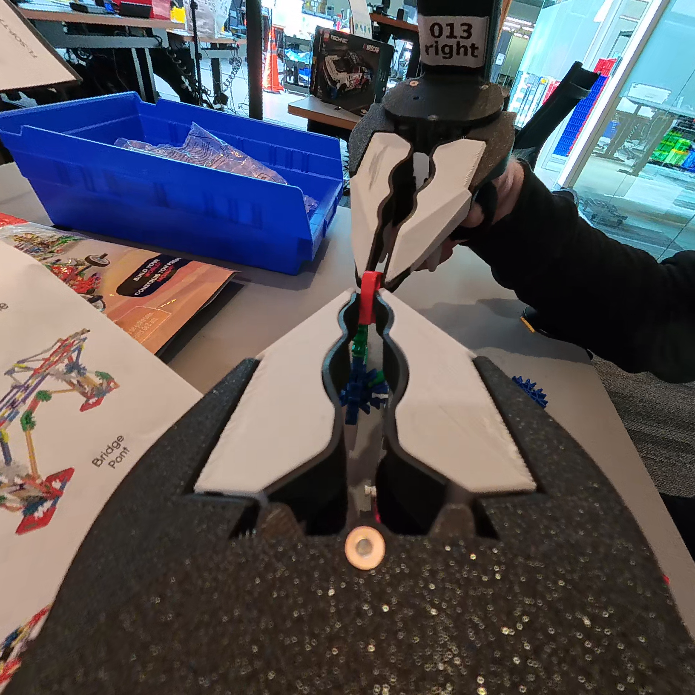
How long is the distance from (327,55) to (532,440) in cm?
191.0

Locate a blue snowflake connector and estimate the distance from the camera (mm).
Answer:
[361, 395], 190 mm

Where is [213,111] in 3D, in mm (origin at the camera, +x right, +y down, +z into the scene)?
(-176, -319, 457)

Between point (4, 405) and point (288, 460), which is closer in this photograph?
point (288, 460)

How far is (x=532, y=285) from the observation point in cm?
31.5

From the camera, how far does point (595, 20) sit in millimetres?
3475

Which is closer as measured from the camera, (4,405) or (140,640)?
(140,640)

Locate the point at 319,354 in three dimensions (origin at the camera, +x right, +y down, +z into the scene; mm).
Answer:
(-7, 2, 98)

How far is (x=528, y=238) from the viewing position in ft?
0.932

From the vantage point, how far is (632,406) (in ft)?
4.414

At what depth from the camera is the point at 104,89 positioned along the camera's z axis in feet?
7.401

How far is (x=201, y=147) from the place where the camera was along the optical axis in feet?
1.416

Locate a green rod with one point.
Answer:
(359,346)

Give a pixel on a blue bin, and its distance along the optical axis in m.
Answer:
[175, 193], 0.332 m

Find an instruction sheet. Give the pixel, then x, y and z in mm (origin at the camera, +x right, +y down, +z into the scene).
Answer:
(51, 406), at (-77, 15, 98)

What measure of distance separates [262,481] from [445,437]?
0.037 meters

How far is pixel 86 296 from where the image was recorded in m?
0.302

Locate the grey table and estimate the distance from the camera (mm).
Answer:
[472, 308], 393 mm

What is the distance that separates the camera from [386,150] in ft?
0.604

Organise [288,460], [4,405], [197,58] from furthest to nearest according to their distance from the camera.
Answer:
[197,58] > [4,405] > [288,460]

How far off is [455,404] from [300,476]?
3.8cm

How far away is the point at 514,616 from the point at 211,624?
3.9 cm
